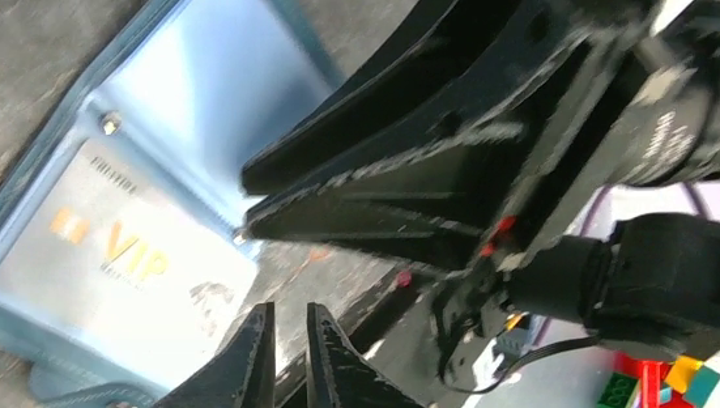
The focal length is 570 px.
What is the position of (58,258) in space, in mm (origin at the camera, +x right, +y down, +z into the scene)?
(-94, 17, 167)

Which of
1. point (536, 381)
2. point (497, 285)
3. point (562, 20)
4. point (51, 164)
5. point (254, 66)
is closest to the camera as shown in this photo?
point (562, 20)

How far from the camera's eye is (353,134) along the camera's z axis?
20.1 centimetres

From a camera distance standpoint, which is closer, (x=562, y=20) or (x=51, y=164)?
(x=562, y=20)

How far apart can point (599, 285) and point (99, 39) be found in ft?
1.081

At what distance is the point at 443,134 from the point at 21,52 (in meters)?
0.127

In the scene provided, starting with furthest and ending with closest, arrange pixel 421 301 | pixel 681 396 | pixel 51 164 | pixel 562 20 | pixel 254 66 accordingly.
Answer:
pixel 681 396 > pixel 421 301 > pixel 254 66 > pixel 51 164 > pixel 562 20

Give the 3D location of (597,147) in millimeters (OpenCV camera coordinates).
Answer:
(63, -15, 161)

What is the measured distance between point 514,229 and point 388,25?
0.499 ft

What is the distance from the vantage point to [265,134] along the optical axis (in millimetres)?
222

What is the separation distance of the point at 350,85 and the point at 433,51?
0.029m

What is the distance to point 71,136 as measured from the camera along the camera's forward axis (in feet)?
0.552

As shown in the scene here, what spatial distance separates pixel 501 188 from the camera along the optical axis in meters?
0.179

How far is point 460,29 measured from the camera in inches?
7.16

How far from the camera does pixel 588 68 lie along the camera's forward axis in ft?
0.475

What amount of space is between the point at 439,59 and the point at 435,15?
0.044 feet

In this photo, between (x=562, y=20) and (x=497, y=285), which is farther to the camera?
(x=497, y=285)

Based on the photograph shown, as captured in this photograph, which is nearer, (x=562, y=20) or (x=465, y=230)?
(x=562, y=20)

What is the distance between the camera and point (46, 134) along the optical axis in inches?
6.61

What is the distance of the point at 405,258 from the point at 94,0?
13.5cm

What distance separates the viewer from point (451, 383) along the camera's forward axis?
15.41 inches

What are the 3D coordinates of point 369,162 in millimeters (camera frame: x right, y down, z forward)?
(2, -12, 175)

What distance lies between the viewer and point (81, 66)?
0.178 m
